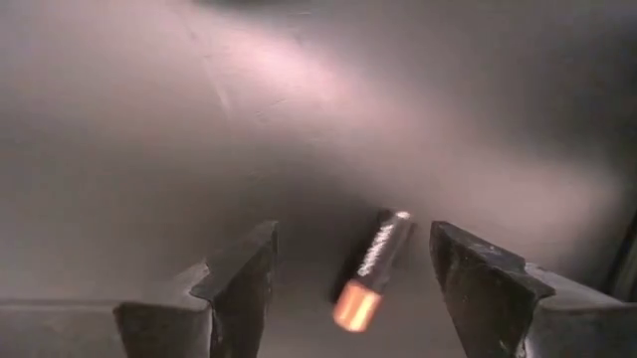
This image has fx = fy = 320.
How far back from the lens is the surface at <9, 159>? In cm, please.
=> That's 15.5 centimetres.
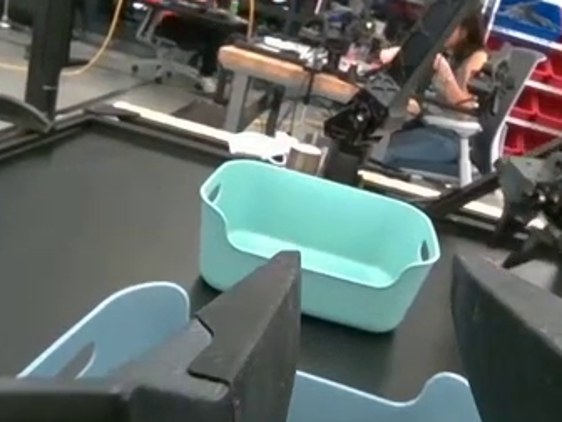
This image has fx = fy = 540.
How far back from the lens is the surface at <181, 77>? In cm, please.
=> That's 382.9 centimetres.
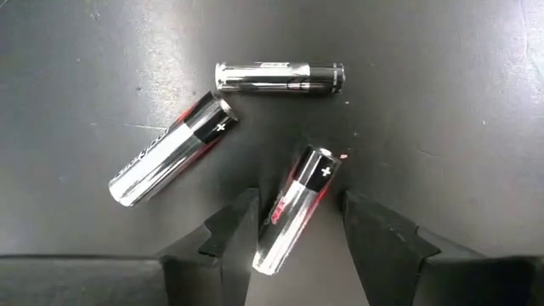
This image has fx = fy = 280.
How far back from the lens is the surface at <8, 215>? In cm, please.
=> That's 10.8 centimetres.
